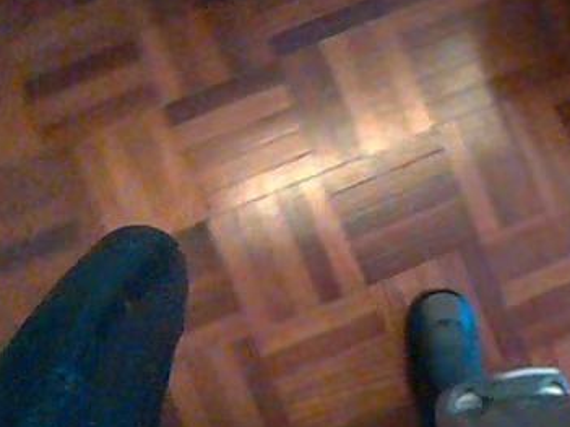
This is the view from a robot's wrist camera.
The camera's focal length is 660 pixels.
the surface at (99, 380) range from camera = 7 centimetres.
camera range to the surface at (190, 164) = 66 centimetres.
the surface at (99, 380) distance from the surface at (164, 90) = 61 centimetres.
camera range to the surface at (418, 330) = 61 centimetres.
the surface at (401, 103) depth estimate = 64 centimetres.
